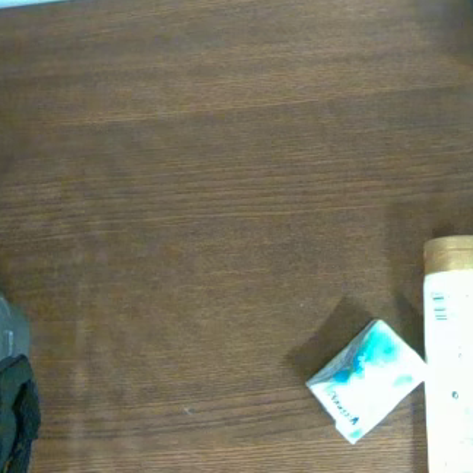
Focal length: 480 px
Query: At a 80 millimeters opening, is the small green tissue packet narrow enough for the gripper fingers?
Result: Yep
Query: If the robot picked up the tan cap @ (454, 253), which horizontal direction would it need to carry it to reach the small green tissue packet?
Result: Left
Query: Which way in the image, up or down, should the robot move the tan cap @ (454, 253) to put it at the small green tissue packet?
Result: Down
